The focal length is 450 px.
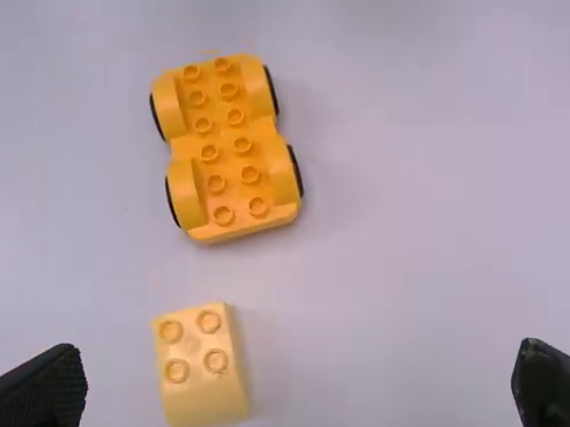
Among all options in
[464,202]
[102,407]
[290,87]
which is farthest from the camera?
[290,87]

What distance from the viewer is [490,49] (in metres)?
0.250

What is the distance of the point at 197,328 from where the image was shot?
0.185m

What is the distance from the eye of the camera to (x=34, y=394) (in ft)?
0.263

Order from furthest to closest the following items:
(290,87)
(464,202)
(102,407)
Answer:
(290,87) → (464,202) → (102,407)

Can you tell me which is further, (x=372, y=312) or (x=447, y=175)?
(x=447, y=175)

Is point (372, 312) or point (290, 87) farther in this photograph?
point (290, 87)

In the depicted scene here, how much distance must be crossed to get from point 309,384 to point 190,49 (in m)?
0.193

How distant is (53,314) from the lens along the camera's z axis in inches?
8.27

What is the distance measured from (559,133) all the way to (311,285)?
0.154 m

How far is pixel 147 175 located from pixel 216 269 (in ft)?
0.205

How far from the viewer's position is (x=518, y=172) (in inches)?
8.82

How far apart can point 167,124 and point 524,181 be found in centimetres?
17.9

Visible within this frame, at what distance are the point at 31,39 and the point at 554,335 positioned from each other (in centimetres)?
32.3

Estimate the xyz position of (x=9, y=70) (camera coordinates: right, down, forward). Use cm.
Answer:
(-16.0, -8.4, 25.9)

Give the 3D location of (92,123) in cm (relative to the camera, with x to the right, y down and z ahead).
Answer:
(-10.5, -4.9, 24.5)

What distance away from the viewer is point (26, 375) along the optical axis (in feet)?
0.259

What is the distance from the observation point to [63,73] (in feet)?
0.843

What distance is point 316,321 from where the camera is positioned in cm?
20.4

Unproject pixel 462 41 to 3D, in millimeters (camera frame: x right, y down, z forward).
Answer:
(102, -99, 253)

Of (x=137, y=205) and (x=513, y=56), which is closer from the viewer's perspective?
(x=137, y=205)

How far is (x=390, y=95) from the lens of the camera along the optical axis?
0.243 metres

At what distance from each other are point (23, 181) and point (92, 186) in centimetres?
3.8
